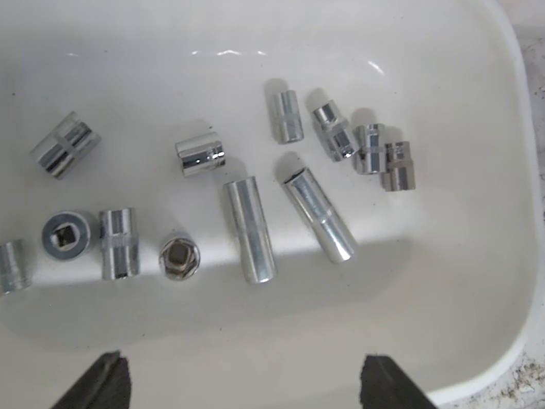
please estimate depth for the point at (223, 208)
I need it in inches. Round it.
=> 7 inches.
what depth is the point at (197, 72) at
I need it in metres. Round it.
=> 0.17 metres.
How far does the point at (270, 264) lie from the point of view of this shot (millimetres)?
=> 180 millimetres.
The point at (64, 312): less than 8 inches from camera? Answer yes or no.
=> Yes.
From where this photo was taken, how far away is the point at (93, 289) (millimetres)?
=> 160 millimetres.
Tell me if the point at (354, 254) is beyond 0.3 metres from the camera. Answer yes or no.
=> No.
